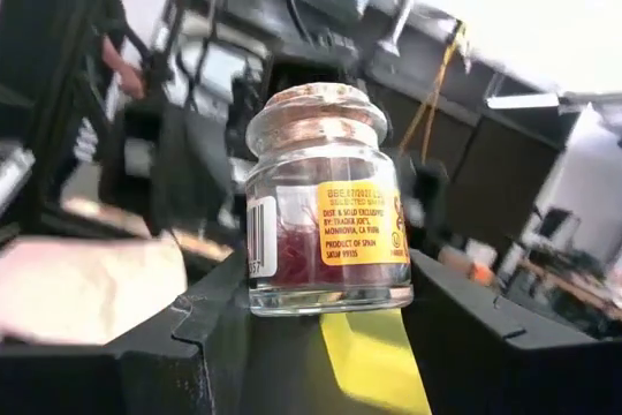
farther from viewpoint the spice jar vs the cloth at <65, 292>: cloth
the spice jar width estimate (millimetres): 35
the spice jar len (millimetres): 54
